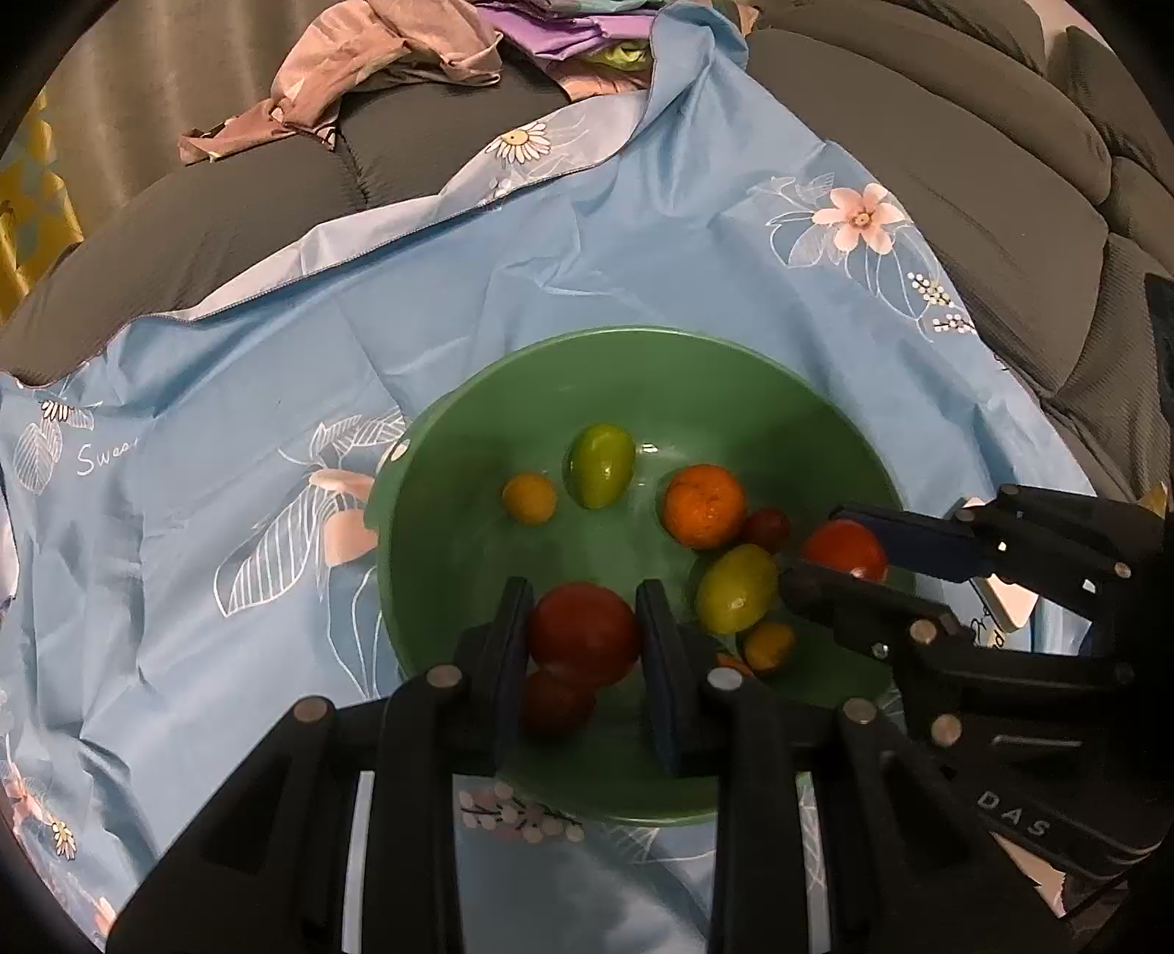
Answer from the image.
### Looking at the smaller orange at [703, 511], would the red cherry tomato at [585, 637] have to come closer to the camera or go farther from it to end up there?
farther

### Using the green bowl at [695, 398] as the baseline, is the red cherry tomato at [585, 637] farther from the camera or closer to it?
closer

### Is a gripper opening of 2 cm wide enough to fit around the smaller orange at [703, 511]?
no

### Depth relative to the camera, the small red tomato at [841, 544] vs the green bowl at [695, 398]: closer or farther?
closer

